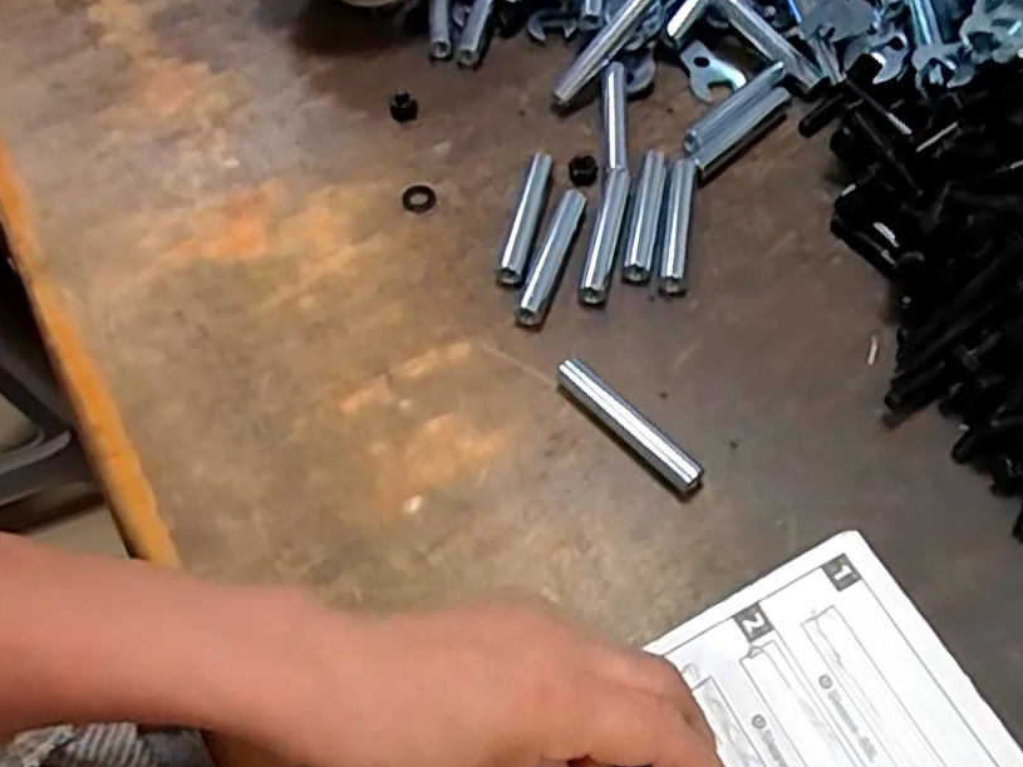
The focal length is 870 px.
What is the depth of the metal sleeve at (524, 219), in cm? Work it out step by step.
Endpoints: (546, 153), (505, 286)
Real size: about 7.8 cm
Size in the image = sqrt((546 - 505)^2 + (286 - 153)^2) = 139 px
Distance from the camera = focal length * real size / size in the image = 870 * 7.8 / 139 = 48.8 cm
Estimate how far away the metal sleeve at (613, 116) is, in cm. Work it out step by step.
Endpoints: (613, 61), (614, 171)
Real size: about 6.6 cm
Size in the image = sqrt((614 - 613)^2 + (171 - 61)^2) = 110 px
Distance from the camera = focal length * real size / size in the image = 870 * 6.6 / 110 = 52.2 cm
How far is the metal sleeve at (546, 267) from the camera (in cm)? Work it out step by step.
Endpoints: (578, 189), (524, 326)
Real size: about 8.0 cm
Size in the image = sqrt((578 - 524)^2 + (326 - 189)^2) = 147 px
Distance from the camera = focal length * real size / size in the image = 870 * 8.0 / 147 = 47.3 cm
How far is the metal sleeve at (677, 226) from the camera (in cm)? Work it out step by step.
Endpoints: (684, 158), (669, 296)
Real size: about 7.8 cm
Size in the image = sqrt((684 - 669)^2 + (296 - 158)^2) = 139 px
Distance from the camera = focal length * real size / size in the image = 870 * 7.8 / 139 = 48.8 cm
